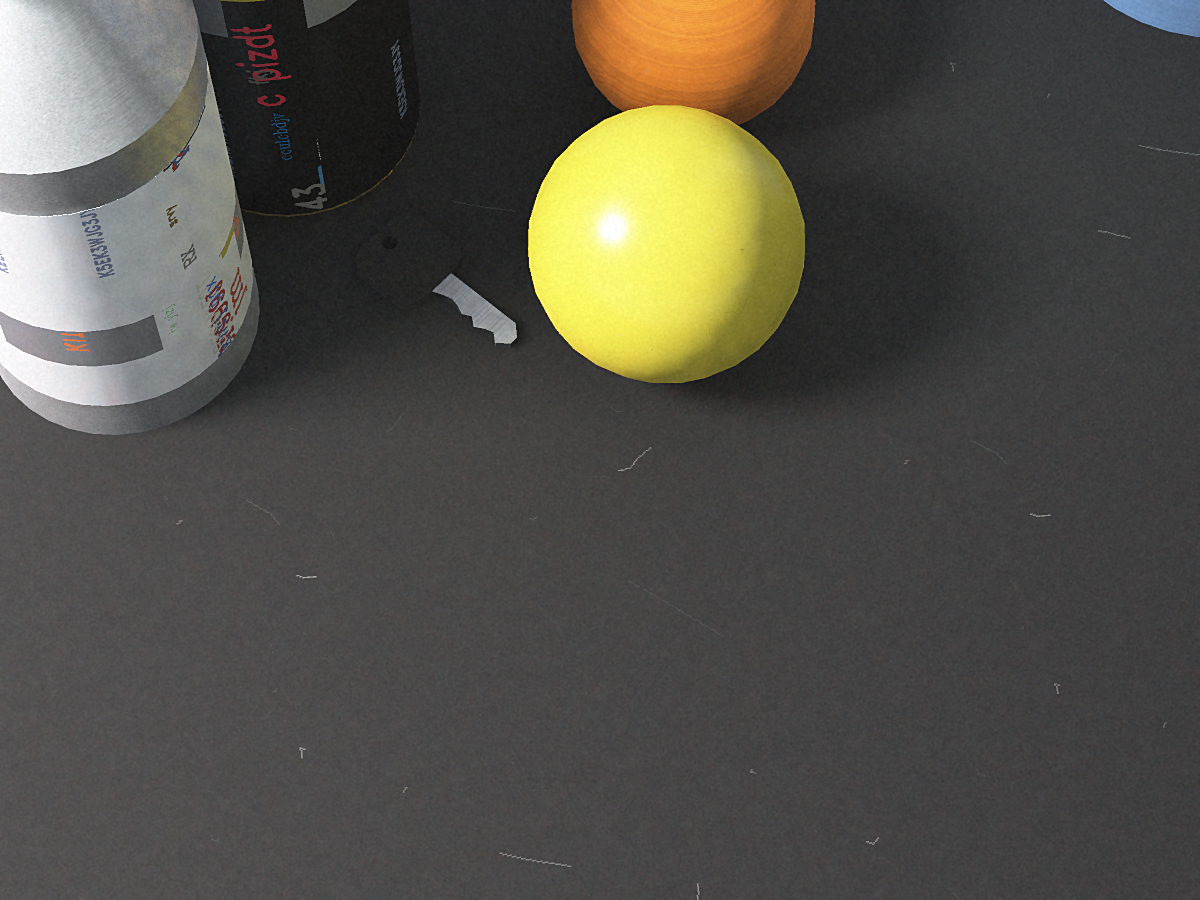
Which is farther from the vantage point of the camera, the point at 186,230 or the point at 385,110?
the point at 385,110

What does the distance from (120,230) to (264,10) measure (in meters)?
0.064

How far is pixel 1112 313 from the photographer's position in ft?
2.522

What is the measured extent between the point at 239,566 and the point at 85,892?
0.088m

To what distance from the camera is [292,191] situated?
30.36 inches

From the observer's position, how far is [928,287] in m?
0.773

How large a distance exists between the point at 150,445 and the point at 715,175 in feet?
0.514

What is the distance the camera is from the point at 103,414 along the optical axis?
2.454 ft

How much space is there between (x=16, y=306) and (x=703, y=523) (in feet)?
0.560

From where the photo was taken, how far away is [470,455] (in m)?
0.753

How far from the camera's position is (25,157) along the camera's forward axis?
0.652m

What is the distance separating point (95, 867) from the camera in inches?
27.74

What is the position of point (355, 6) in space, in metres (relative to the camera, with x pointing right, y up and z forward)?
(-0.057, 0.104, 0.719)

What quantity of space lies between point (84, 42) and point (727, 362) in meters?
0.176

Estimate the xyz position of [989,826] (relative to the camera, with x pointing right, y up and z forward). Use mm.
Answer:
(89, -86, 706)

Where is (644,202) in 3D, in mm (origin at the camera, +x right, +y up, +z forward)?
(10, 57, 709)

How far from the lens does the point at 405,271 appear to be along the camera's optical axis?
2.538 ft

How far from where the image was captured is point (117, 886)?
2.305ft

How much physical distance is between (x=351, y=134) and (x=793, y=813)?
0.654 feet
